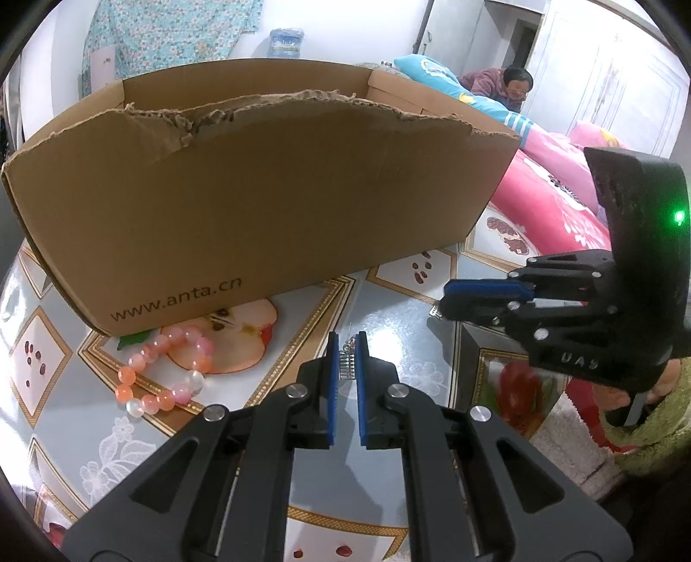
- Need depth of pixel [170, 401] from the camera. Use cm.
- 9.2 centimeters
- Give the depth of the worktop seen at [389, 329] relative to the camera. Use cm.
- 15.0 centimeters
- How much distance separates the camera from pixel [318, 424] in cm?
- 6.7 centimeters
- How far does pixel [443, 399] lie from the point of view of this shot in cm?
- 12.5 centimeters
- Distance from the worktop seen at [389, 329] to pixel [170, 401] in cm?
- 12.4 centimeters
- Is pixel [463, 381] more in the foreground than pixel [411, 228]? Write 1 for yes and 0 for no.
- 1
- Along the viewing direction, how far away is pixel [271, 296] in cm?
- 14.8 centimeters
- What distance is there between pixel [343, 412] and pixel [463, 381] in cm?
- 7.2 centimeters
